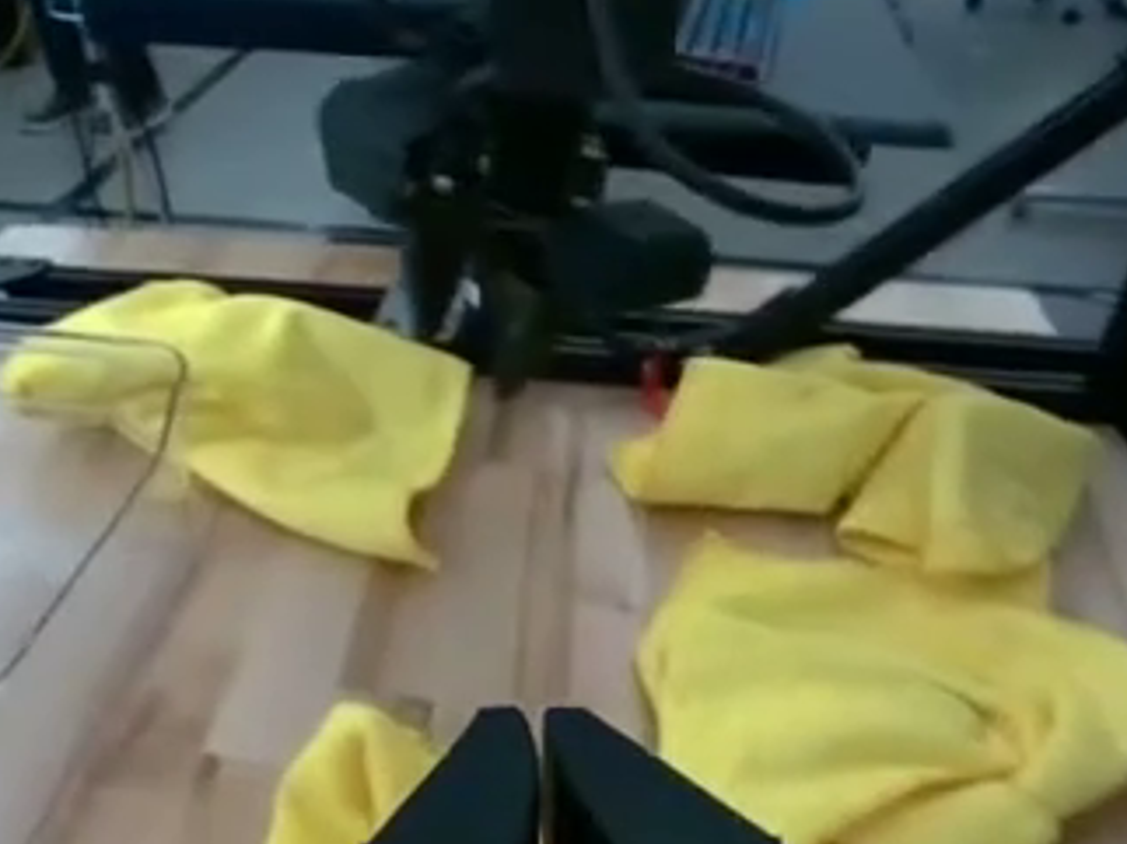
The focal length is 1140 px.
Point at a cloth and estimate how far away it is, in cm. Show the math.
Location: (817, 436)
Edge pixels: (674, 406), (1077, 510)
Apparent size = √((1077 − 674)² + (510 − 406)²) = 416 px
Physical size ≈ 20.2 cm
Depth = focal length × physical size ÷ apparent size = 1140 × 20.2 ÷ 416 = 55.4 cm
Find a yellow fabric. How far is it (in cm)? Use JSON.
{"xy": [320, 425], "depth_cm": 62.0}
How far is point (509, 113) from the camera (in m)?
0.416
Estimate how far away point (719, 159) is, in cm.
93.8
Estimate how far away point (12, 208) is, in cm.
312.0
